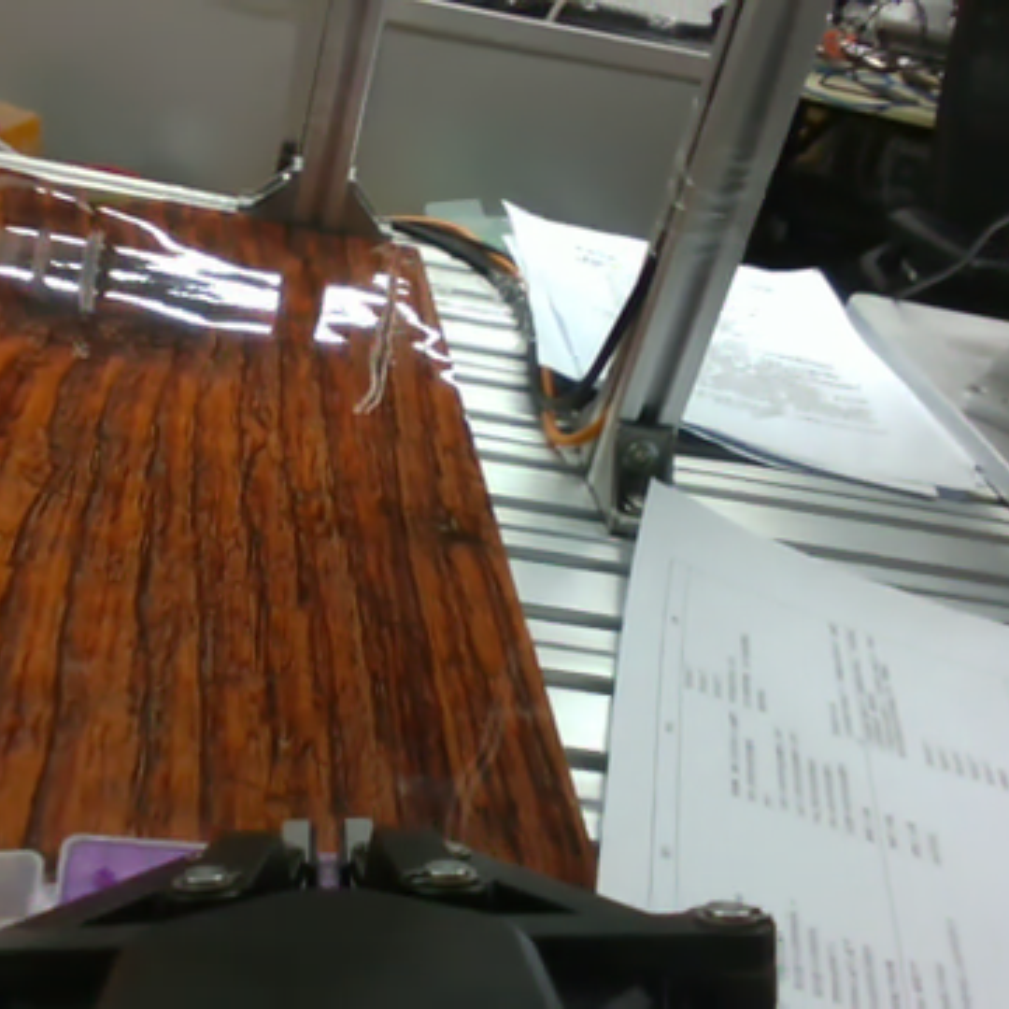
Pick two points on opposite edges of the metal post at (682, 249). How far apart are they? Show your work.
True size ≈ 3.5 cm
Edge pixels: (653, 239), (735, 268)
Apparent size = √((735 - 653)² + (268 - 239)²) = 87 px
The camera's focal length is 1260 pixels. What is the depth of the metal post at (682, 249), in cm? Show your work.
Distance = focal length · true size / apparent size = 1260 · 3.5 / 87 = 50.7 cm
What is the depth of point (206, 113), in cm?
210.2
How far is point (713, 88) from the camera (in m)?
0.49
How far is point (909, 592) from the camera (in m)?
0.54
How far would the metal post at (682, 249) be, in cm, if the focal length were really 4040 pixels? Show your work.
Distance = focal length · true size / apparent size = 4040 · 3.5 / 87 = 162.5 cm
